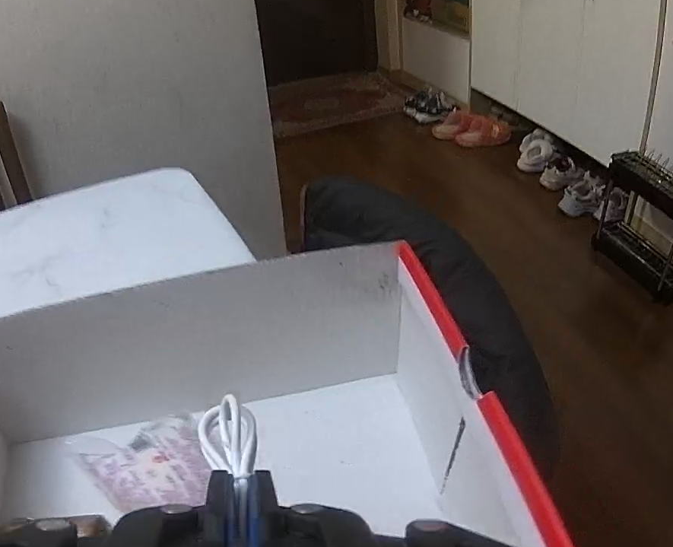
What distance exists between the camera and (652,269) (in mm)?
1597

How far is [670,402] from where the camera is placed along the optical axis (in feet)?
4.166

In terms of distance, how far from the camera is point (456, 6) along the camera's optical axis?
2405 mm

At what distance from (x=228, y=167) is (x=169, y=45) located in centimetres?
35.8

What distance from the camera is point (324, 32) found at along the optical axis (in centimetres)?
290.8

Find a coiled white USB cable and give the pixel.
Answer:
(227,439)

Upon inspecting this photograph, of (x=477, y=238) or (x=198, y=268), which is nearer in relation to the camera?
(x=198, y=268)

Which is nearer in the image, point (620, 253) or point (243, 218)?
point (243, 218)

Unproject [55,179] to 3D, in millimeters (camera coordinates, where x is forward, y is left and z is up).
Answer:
(1214, 651, 241)

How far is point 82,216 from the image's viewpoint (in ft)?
1.899

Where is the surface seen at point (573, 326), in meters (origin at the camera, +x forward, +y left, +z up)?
(1.505, -0.675, -0.130)

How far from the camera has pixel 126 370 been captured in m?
0.323

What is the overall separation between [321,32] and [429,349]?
2.935m

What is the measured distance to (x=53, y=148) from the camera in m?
1.177

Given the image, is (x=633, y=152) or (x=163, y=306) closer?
(x=163, y=306)

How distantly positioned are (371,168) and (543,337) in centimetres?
107.3

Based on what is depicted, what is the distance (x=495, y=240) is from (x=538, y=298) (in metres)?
0.305

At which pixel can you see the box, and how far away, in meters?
[178,317], 0.313 meters

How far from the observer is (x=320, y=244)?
57.4 cm
